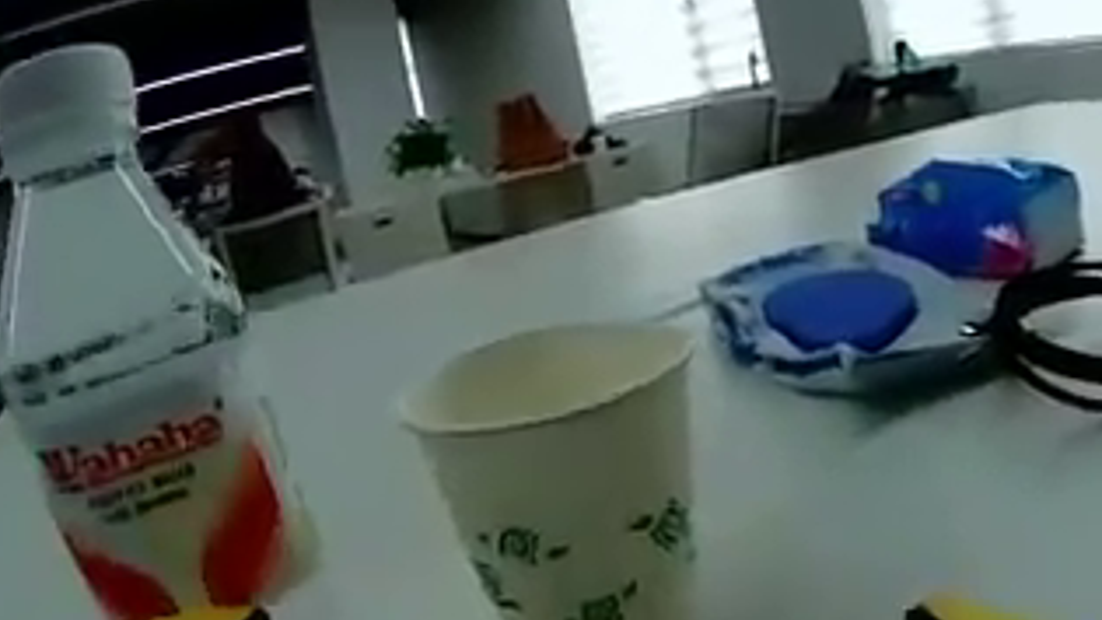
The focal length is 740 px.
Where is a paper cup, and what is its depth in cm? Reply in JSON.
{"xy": [554, 429], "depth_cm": 15.5}
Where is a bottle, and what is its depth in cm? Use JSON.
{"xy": [117, 313], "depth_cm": 11.8}
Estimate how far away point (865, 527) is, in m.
0.223
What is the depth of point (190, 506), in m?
0.122
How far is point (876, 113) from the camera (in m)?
2.711
